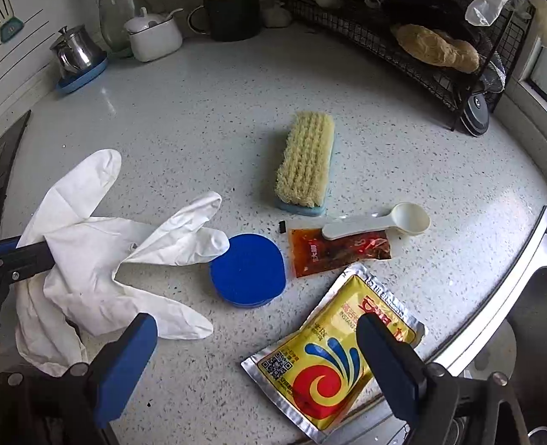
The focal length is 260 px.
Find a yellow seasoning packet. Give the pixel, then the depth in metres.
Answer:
(328, 373), 0.128 metres

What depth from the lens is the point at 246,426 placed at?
121 millimetres

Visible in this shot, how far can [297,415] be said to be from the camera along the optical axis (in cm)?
11.8

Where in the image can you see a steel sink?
[532,356]

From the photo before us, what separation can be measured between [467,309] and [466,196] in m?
0.106

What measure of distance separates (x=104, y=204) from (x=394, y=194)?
0.834 feet

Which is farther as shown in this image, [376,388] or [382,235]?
[382,235]

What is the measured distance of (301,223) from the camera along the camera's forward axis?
7.24 inches

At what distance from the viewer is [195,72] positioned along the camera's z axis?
11.79 inches

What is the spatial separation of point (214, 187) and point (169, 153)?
0.067 metres

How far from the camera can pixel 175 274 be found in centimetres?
16.9

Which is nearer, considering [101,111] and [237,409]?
[237,409]

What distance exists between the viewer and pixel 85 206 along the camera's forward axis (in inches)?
5.29

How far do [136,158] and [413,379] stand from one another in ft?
0.883

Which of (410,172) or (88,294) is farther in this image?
(410,172)

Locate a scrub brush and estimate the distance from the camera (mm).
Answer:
(305, 161), 179 mm

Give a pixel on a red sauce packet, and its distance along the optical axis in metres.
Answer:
(337, 250), 0.165 metres

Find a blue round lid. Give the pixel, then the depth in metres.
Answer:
[248,269], 0.150 metres

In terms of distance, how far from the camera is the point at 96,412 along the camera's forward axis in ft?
0.145

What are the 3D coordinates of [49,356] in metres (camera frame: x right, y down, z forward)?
(-0.161, 0.094, 0.114)

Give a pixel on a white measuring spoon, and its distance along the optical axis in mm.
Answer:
[375,221], 173 mm

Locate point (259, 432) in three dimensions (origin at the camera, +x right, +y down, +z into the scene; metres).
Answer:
(-0.006, 0.126, 0.118)

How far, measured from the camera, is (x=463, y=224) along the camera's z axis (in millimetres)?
180
